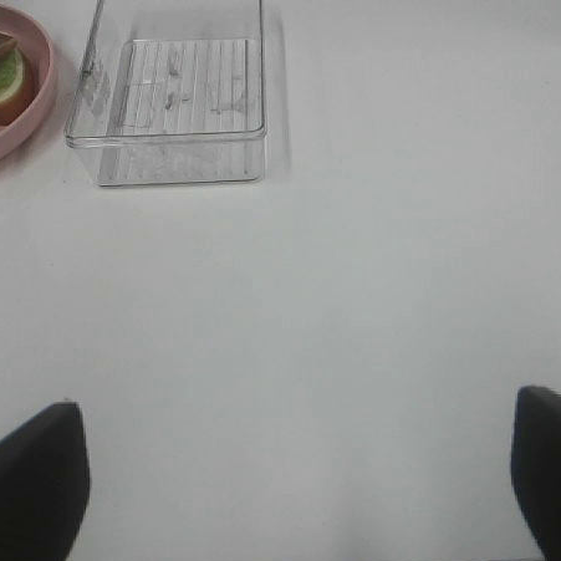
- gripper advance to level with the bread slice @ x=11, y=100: 390 mm
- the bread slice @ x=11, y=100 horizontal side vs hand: Left
